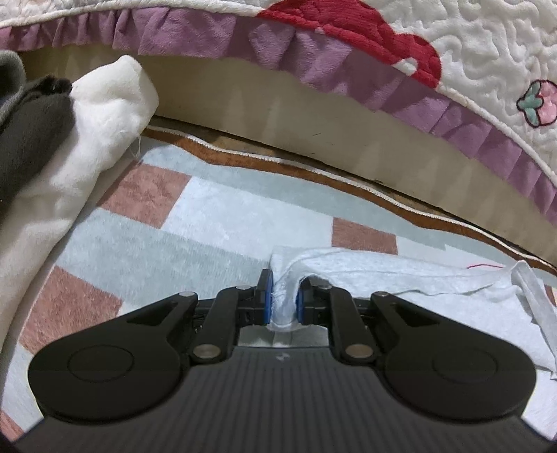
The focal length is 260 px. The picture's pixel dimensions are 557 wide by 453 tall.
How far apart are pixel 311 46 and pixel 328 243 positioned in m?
0.167

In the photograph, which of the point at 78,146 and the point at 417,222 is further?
the point at 417,222

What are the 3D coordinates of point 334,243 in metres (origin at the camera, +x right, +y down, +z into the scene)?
(0.046, 0.022, 0.218)

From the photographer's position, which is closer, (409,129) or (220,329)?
(220,329)

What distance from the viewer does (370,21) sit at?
15.7 cm

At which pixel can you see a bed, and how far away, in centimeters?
[278, 101], 24.4 centimeters

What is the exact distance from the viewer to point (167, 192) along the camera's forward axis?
0.210 meters

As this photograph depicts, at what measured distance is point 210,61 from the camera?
0.710 ft

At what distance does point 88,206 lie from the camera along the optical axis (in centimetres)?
17.8

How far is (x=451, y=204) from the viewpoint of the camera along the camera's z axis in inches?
11.13

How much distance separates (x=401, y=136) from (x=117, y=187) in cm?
27.7

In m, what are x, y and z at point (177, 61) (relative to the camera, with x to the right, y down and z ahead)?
(-0.104, -0.155, 0.215)

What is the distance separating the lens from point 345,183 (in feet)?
0.900

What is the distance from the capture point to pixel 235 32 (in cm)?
18.5

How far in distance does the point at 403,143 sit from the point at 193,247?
22.5 cm

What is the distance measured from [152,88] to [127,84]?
0.027 meters

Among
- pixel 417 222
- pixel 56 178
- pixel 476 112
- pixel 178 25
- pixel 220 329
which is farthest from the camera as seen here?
pixel 417 222

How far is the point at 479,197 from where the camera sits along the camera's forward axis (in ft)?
0.862
